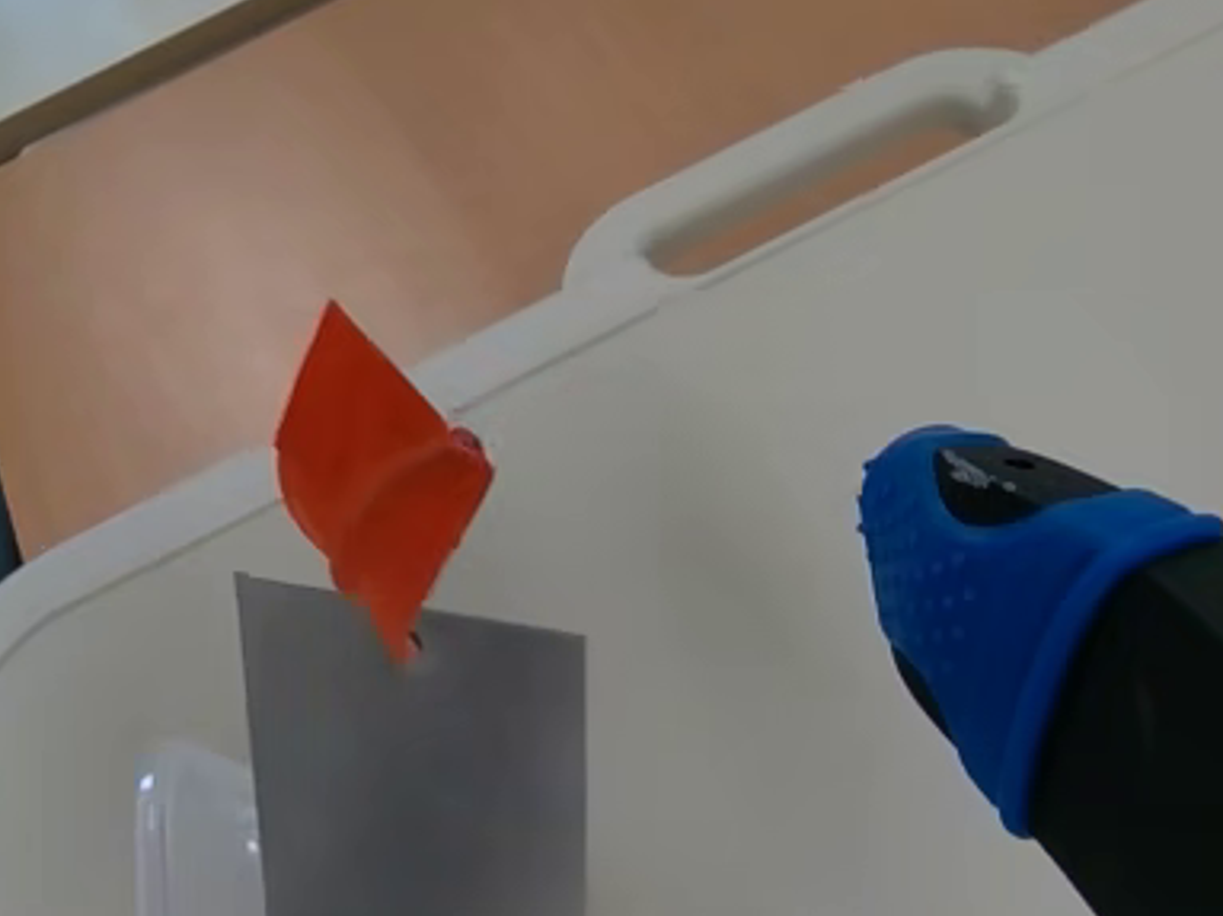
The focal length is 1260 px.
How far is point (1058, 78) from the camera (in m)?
0.307
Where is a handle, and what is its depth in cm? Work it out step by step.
Location: (959, 87)
Opposite edges: (573, 287), (1025, 57)
Apparent size = √((1025 − 573)² + (287 − 57)²) = 507 px
Real size ≈ 12.8 cm
Distance = focal length × real size / apparent size = 1260 × 12.8 / 507 = 31.8 cm
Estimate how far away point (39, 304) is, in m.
0.681
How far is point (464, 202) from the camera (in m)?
0.651
